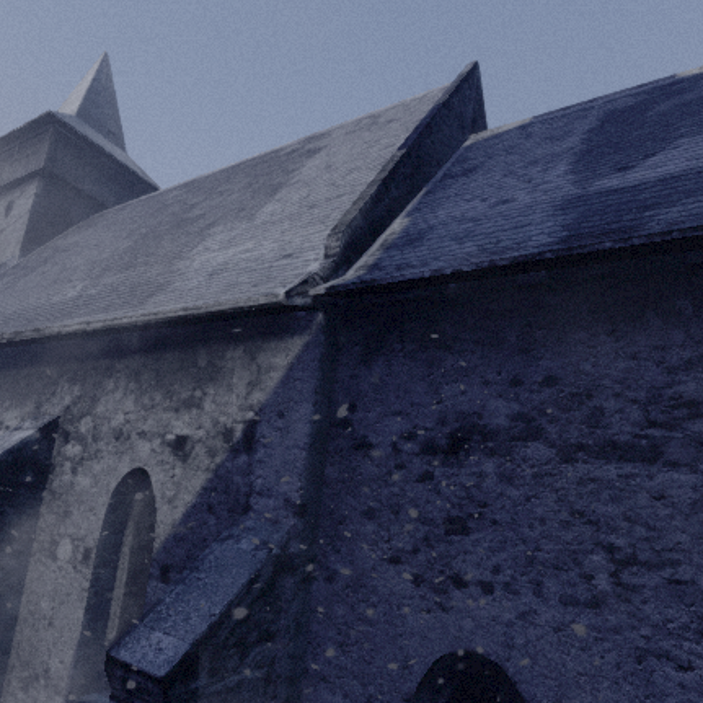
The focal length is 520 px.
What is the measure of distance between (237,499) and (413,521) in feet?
5.93

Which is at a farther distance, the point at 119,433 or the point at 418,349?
the point at 119,433

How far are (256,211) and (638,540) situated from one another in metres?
7.08

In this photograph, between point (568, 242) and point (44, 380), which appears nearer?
point (568, 242)

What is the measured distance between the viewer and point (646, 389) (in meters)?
3.95

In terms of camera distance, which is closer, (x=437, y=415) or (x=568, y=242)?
(x=568, y=242)

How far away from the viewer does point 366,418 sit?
16.6 feet

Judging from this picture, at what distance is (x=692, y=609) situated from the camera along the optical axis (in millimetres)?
3418

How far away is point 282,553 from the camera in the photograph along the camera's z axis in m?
4.59

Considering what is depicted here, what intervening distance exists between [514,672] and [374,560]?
55.0 inches

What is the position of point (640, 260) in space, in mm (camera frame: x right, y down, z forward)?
(2232, -691, 4247)

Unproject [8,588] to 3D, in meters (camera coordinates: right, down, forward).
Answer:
(-4.48, 3.09, 6.37)

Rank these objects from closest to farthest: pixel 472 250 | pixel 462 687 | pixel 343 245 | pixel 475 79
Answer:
pixel 462 687 → pixel 472 250 → pixel 343 245 → pixel 475 79

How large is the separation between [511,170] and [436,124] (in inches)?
79.3

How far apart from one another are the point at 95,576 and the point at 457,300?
17.3 feet

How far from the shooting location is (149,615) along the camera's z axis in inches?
158

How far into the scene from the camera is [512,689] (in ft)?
12.9

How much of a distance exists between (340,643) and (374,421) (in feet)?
6.71

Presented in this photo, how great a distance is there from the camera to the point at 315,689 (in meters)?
4.51

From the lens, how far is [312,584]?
15.8 ft

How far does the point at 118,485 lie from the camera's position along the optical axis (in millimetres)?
6166

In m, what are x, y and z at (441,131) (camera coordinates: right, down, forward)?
(1.39, -3.45, 8.66)

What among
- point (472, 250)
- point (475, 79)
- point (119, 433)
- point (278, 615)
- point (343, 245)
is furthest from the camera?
point (475, 79)
